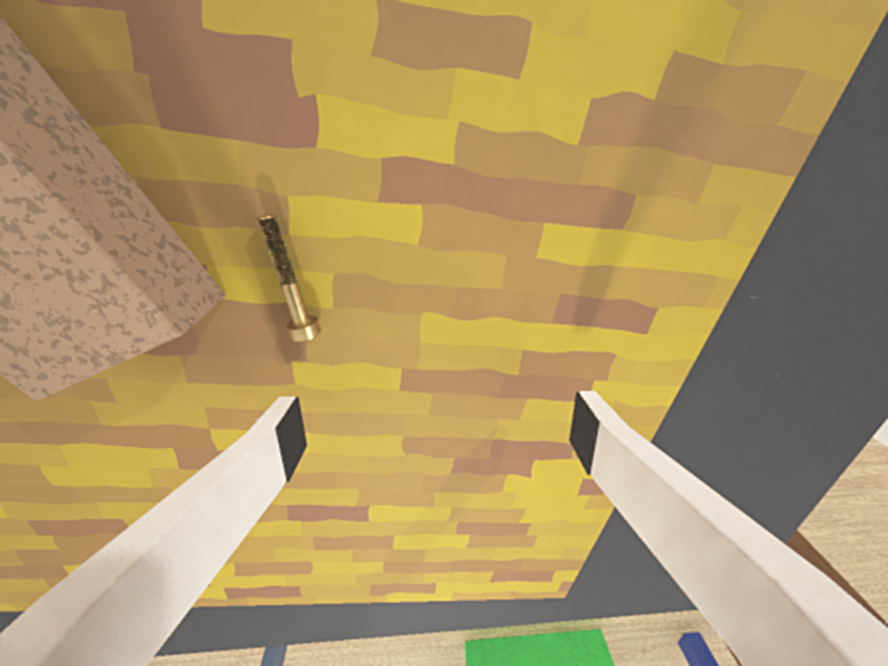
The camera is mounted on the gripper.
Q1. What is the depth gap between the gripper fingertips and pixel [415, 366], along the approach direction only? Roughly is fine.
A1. 2 centimeters

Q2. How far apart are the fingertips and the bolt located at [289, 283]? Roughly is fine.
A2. 7 centimeters

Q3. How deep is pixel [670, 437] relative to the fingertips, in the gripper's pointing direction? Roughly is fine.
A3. 4 centimeters

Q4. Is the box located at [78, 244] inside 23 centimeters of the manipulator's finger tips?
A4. yep

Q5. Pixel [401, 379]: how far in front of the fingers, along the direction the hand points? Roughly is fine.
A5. 2 centimeters

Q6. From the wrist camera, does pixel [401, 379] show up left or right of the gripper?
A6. left

